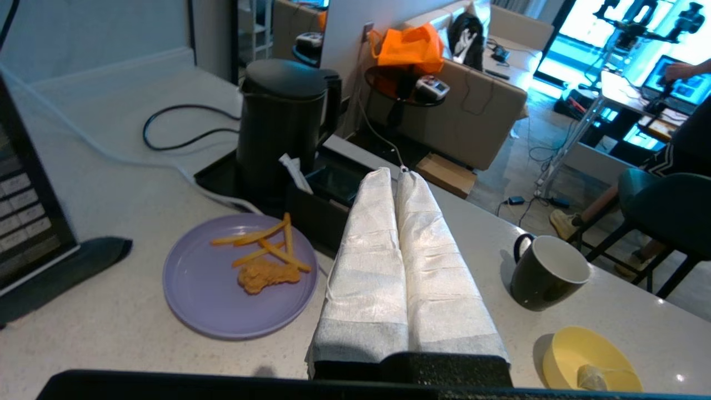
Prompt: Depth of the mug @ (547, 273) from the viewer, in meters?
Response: Somewhere near 0.499 m.

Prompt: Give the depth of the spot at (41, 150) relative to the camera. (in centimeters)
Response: I'd say 57.3 cm.

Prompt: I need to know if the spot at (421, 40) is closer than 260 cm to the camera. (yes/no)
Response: Yes

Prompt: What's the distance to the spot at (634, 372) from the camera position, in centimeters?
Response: Roughly 46.9 cm.

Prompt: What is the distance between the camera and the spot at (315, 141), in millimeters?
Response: That's 556 mm.

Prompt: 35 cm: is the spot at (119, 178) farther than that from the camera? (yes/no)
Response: Yes

